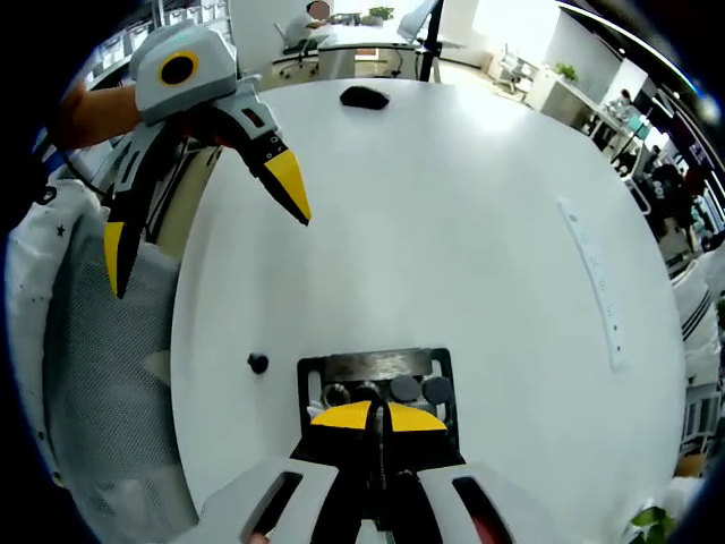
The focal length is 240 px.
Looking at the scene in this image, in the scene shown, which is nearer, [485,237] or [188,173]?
[485,237]

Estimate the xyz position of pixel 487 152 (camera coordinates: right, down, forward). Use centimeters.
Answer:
(19.9, -24.2, 33.7)

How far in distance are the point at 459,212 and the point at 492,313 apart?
131mm

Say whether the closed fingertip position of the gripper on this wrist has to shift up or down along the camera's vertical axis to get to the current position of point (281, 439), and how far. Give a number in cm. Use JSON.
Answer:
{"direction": "down", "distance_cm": 7.1}

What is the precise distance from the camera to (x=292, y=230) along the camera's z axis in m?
0.251

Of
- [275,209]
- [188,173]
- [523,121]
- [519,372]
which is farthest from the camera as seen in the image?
[188,173]

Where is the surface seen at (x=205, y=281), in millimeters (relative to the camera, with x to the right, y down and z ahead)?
(-189, -10, 223)

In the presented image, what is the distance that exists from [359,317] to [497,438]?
0.186 meters

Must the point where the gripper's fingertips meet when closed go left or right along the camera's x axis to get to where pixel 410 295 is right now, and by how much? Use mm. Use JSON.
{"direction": "right", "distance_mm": 31}

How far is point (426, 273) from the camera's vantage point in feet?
0.792

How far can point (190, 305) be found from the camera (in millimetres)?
213

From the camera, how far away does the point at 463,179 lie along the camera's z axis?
0.985 ft

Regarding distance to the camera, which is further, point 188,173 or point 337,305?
point 188,173

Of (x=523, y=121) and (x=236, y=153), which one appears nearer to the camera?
(x=236, y=153)

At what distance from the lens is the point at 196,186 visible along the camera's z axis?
1153mm

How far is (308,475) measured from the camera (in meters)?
0.049

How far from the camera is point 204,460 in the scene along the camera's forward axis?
0.505ft

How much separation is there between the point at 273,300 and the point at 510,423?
0.269m

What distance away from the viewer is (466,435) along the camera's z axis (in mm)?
185

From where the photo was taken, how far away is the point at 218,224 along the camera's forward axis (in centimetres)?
25.1

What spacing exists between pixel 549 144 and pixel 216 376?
77.9cm

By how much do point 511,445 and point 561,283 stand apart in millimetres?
213

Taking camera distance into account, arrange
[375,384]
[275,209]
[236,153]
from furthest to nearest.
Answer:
[236,153]
[275,209]
[375,384]

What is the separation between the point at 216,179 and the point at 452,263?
1.162 ft

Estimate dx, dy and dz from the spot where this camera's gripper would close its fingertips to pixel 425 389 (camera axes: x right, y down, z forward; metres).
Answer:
(0.028, 0.000, 0.015)

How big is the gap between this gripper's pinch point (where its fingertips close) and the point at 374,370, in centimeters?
3.8

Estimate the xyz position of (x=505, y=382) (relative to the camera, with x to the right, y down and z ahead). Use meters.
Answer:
(0.133, 0.093, 0.205)
